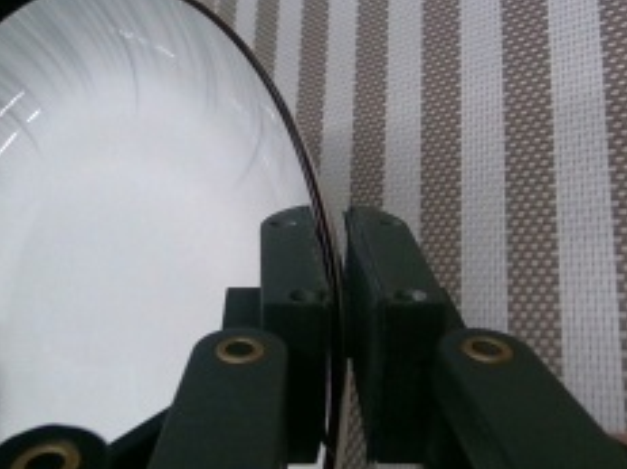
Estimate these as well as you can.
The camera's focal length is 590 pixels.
- Compare the depth of the mat at (546,142) and point (370,248). Which is farther?
- The mat at (546,142)
- Is point (42,188) farther from the camera than point (517,199), or is it the other way around?
- Point (42,188)
- Point (286,296) or point (384,134), farther from camera?
- Point (384,134)
- Depth to point (435,212), please. [cm] No need to be exact.
- 15 centimeters
- Between point (286,296) and the mat at (546,142), what's the distance? [cm] No need to be exact.
- 9 centimeters
- Compute the depth of point (601,136) in camera coordinates. [cm] No need to be exact.
- 13 centimeters
